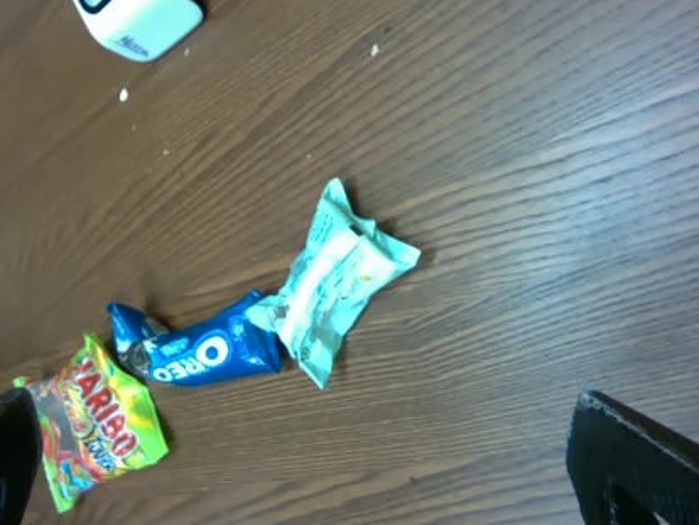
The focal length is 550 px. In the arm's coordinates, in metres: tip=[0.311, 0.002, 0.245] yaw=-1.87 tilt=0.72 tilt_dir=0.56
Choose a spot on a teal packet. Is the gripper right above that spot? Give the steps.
Teal packet: pixel (352, 260)
Where the gripper would land: (554, 289)
Gap right in the picture: about -0.110 m
Gap up in the picture: about 0.014 m
Picture right, in the arm's axes = (cos(yaw), sin(yaw)) = (cos(-1.87), sin(-1.87)) = (-0.295, -0.956)
Picture up, in the arm's axes = (-sin(yaw), cos(yaw)) = (0.956, -0.295)
Move = gap right * picture right + gap up * picture up = -0.110 * (-0.295, -0.956) + 0.014 * (0.956, -0.295) = (0.046, 0.101) m
New position = tip + move = (0.311, 0.002) + (0.046, 0.101) = (0.357, 0.103) m
Length of the move = sqrt(0.046^2 + 0.101^2) = 0.111 m
Lined up (within 0.02 m)? 0.111 >= 0.02, so no
